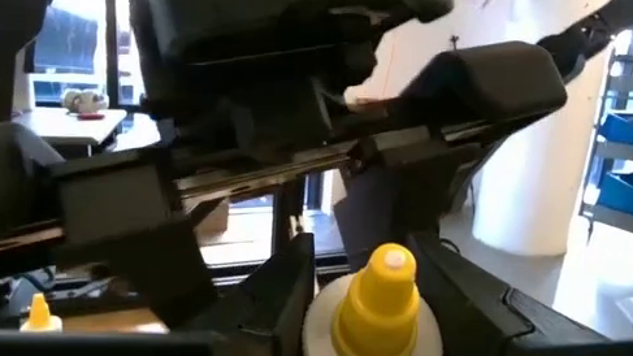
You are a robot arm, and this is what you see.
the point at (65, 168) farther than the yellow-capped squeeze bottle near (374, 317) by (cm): 2.9
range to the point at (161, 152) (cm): 10.9
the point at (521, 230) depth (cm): 302.4
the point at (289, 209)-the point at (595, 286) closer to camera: point at (289, 209)
